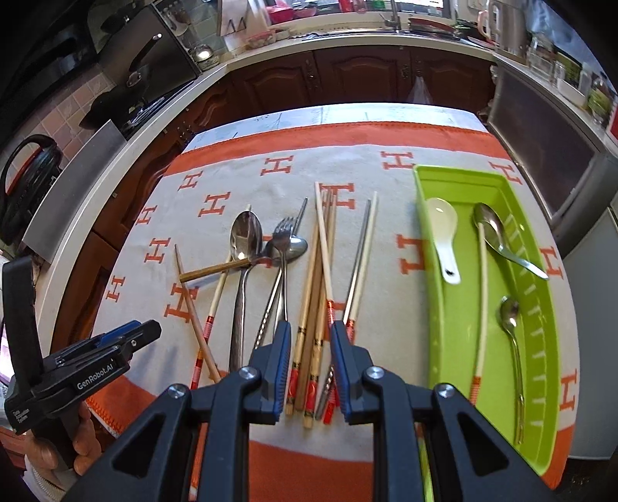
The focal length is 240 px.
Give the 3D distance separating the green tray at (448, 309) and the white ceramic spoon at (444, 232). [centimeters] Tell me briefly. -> About 7.5 cm apart.
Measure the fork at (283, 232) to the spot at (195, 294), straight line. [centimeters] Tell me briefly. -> Straight line: 12.3 cm.
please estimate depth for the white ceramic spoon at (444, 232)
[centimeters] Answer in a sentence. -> That's 20.1 cm.
